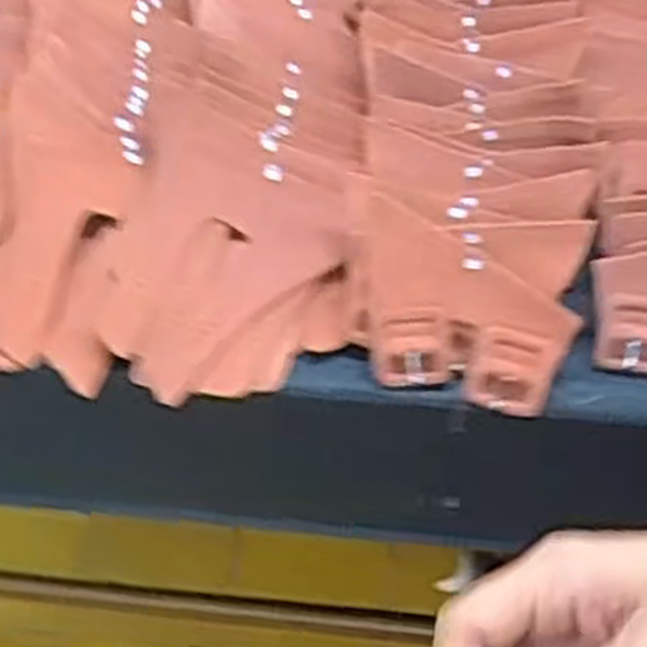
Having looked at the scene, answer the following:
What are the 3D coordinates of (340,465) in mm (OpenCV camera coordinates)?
(12, 98, 773)

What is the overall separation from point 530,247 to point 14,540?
0.77 meters

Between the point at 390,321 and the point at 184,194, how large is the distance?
0.521 feet

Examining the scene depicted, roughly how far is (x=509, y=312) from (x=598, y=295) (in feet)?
0.19

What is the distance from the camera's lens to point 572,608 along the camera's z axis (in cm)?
34.6

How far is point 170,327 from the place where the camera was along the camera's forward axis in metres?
0.71

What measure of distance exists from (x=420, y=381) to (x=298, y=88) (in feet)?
0.75

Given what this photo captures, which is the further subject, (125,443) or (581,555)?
(125,443)

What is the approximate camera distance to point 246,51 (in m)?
0.75

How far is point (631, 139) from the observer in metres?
0.76

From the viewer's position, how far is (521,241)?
690mm

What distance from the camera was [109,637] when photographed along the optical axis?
1366mm

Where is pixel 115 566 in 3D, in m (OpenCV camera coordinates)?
(-0.229, 0.266, 1.219)

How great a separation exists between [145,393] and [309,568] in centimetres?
54.4

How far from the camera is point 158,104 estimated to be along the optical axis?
0.72 meters

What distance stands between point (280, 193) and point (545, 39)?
215mm

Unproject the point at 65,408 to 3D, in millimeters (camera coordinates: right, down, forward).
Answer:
(-168, 55, 719)

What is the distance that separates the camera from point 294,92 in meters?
0.77

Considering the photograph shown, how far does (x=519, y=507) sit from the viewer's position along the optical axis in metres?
0.83

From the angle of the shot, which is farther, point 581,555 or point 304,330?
point 304,330
